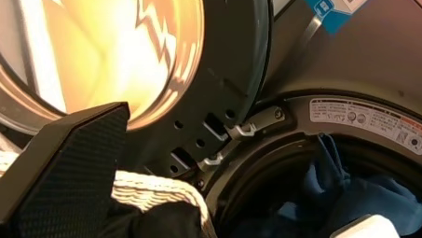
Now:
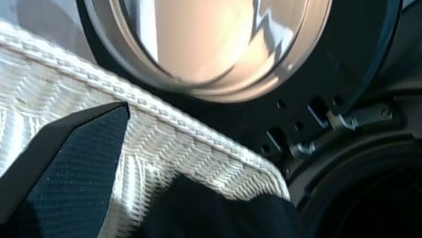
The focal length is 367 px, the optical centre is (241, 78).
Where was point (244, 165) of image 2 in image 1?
[155, 192]
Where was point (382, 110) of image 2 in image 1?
[275, 112]
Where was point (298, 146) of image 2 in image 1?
[205, 161]
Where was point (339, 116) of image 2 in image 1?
[236, 127]
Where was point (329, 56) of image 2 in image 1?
[213, 73]
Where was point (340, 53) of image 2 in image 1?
[222, 69]
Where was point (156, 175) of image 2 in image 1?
hidden
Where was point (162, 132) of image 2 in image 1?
hidden
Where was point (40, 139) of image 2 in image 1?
on the gripper
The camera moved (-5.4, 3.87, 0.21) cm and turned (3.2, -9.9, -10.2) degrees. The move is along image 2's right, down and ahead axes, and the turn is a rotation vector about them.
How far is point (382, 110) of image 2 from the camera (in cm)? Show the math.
In image 1: (275, 112)
Lens distortion: small
Without the rotation = (275, 112) rotated by (-3.2, 9.9, 10.2) degrees = (332, 146)
Shift in x = 332 - 382 = -50 px
Pixels from centre = 332 - 241 = 91 px
Depth = (focal length × move right - pixels from centre × move ahead) / shift = (367 × (-5.4) - 91 × 0.21) / (-50) = (-1981.8 - 19.11) / (-50) = -2000.91 / (-50) = 40.0 cm
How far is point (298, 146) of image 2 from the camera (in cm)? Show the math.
In image 1: (205, 161)
Lens distortion: small
Without the rotation = (205, 161) rotated by (-3.2, 9.9, 10.2) degrees = (252, 180)
Shift in x = 252 - 298 = -46 px
Pixels from centre = 252 - 241 = 11 px
Depth = (focal length × move right - pixels from centre × move ahead) / shift = (367 × (-5.4) - 11 × 0.21) / (-46) = (-1981.8 - 2.31) / (-46) = -1984.11 / (-46) = 43.1 cm
